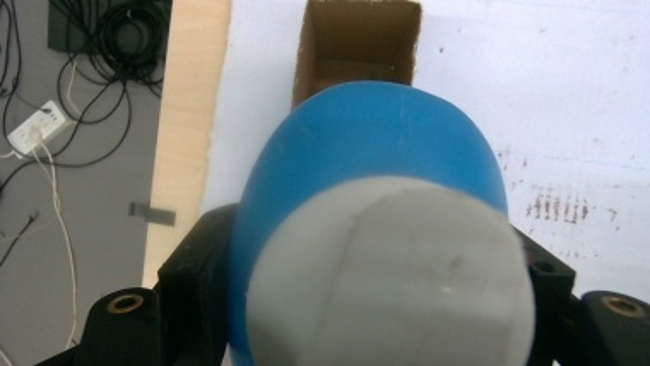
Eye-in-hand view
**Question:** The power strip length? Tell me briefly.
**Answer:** around 22 centimeters

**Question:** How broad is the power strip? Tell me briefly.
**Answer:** Just about 10 centimeters.

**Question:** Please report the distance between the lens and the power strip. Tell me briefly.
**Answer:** Looks like 122 centimeters.

